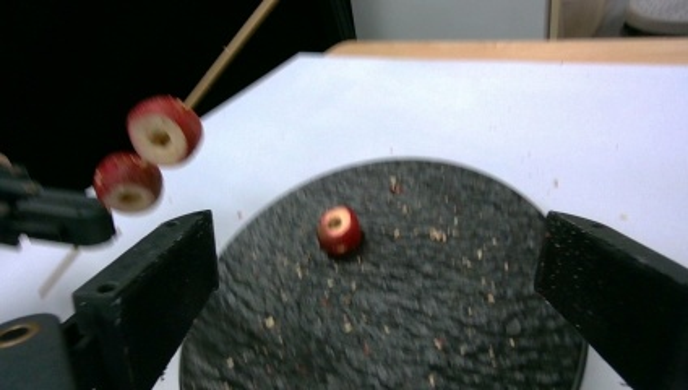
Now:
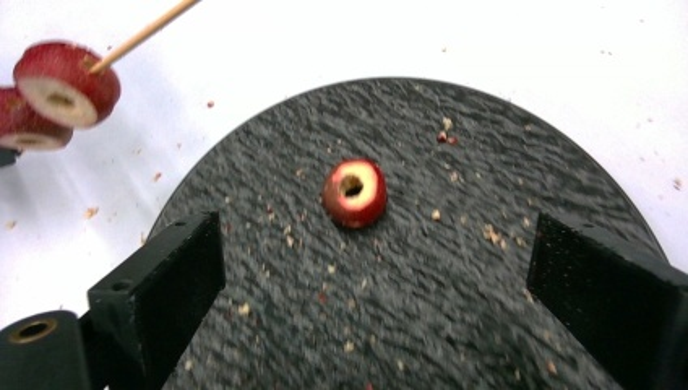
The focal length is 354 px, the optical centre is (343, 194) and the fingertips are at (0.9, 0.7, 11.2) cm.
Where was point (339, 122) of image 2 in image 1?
[326, 197]
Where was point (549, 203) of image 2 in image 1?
[467, 208]
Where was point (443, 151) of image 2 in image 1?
[395, 199]
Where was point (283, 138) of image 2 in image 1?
[290, 215]
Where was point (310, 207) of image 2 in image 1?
[312, 250]
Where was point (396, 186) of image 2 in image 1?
[369, 226]
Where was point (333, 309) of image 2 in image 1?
[334, 309]
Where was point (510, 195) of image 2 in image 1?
[443, 210]
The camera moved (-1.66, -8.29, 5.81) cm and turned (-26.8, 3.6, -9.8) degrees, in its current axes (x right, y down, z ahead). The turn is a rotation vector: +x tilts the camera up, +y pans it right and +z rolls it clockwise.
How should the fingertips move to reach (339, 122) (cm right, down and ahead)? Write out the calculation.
In image 1: (326, 197)
Lens distortion: small
Corrected for the turn = (326, 197) rotated by (26.8, -3.6, 9.8) degrees = (315, 14)
Parallax in y = 14 - 122 = -108 px
Pixels from centre = 14 - 194 = -180 px
Depth = (focal length × move down - pixels from centre × move ahead) / parallax = (354 × (-8.29) - (-180) × 5.81) / (-108) = (-2934.66 - (-1045.8)) / (-108) = -1888.86 / (-108) = 17.5 cm
Right of the camera = (x - centre x) × depth / focal length = (339 - 343) × 17.5 / 354 = -0.2 cm
Down from the camera = (y - centre y) × depth / focal length = (122 - 194) × 17.5 / 354 = -3.6 cm
Offset = (right, down, depth) - fingertips = (-0.2, -3.6, 17.5) - (0.9, 0.7, 11.2) = (-1.1, -4.3, 6.3) cm
Would the fingertips close on that exact spot? no
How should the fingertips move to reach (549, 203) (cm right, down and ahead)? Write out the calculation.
In image 1: (467, 208)
Lens distortion: small
Corrected for the turn = (467, 208) rotated by (26.8, -3.6, 9.8) degrees = (462, 56)
Parallax in y = 56 - 203 = -147 px
Pixels from centre = 56 - 194 = -138 px
Depth = (focal length × move down - pixels from centre × move ahead) / parallax = (354 × (-8.29) - (-138) × 5.81) / (-147) = (-2934.66 - (-801.78)) / (-147) = -2132.88 / (-147) = 14.5 cm
Right of the camera = (x - centre x) × depth / focal length = (549 - 343) × 14.5 / 354 = 8.4 cm
Down from the camera = (y - centre y) × depth / focal length = (203 - 194) × 14.5 / 354 = 0.4 cm
Offset = (right, down, depth) - fingertips = (8.4, 0.4, 14.5) - (0.9, 0.7, 11.2) = (7.5, -0.3, 3.3) cm
Would the fingertips close on that exact spot? no
